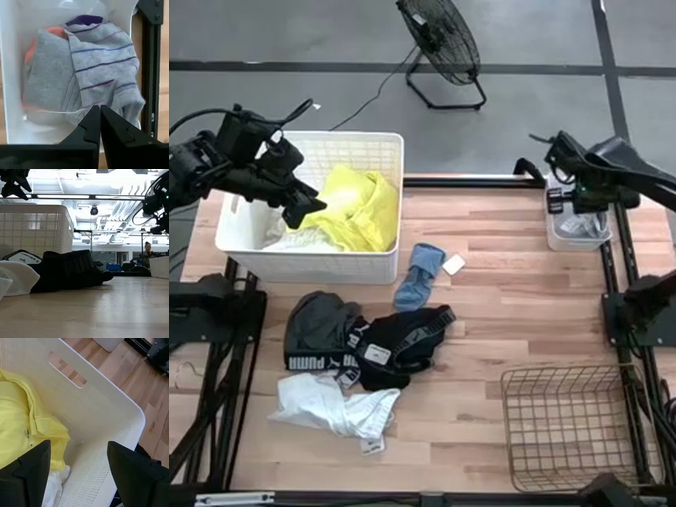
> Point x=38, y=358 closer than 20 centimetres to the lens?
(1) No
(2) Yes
(1) No
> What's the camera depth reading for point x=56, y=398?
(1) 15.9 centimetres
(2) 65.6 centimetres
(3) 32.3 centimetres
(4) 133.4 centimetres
(3) 32.3 centimetres
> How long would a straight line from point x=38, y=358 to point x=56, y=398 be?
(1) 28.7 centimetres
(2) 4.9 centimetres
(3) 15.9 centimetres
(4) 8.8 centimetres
(4) 8.8 centimetres
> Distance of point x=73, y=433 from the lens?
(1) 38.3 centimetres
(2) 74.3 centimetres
(1) 38.3 centimetres
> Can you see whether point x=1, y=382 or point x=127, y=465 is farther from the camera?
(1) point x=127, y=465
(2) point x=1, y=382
(2) point x=1, y=382
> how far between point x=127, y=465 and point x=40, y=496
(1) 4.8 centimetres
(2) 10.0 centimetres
(1) 4.8 centimetres
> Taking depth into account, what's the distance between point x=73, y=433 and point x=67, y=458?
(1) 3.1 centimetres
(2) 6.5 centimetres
(2) 6.5 centimetres
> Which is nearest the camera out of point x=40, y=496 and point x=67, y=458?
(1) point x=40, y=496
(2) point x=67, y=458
(1) point x=40, y=496
